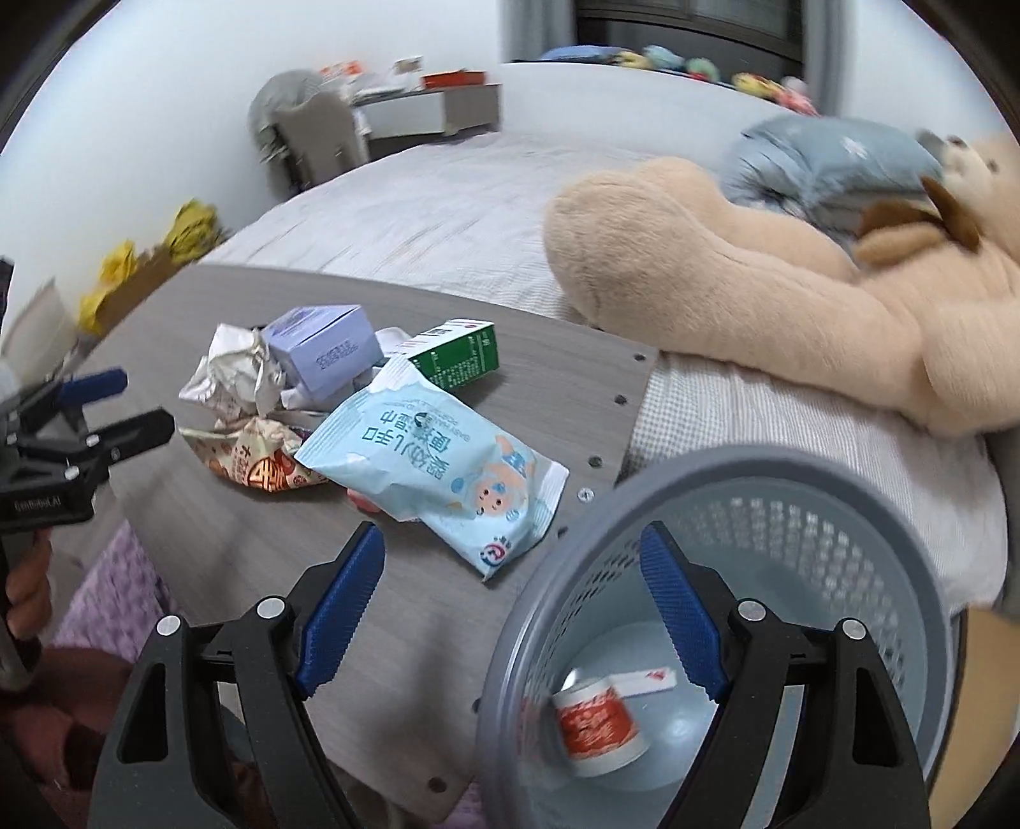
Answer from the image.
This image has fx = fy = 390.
When shrinking the frame from the left edge only, which survives the crop longest, the pale blue snack wrapper or the red paper cup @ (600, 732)?
the red paper cup
Suppose both were swapped for identical balls at the same spots. Which ball would appear tinier, the pale blue snack wrapper or the red paper cup?
the red paper cup
If a point cloud filter discards everything beyond a cutoff distance, which of the pale blue snack wrapper or the red paper cup could survive while the other is cut?
the pale blue snack wrapper
Suppose someone mistakenly exchanged the positions of the red paper cup and the pale blue snack wrapper. Would the pale blue snack wrapper end up on the left or right of the red paper cup from this camera's view?
right
